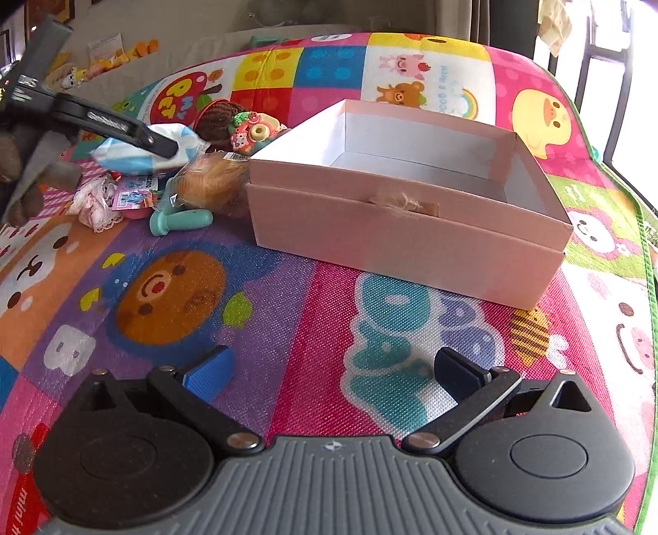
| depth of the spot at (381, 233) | 6.8 in. |
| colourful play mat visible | Yep. |
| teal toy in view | Yep. |
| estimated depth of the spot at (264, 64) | 15.3 in. |
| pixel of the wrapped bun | (214, 185) |
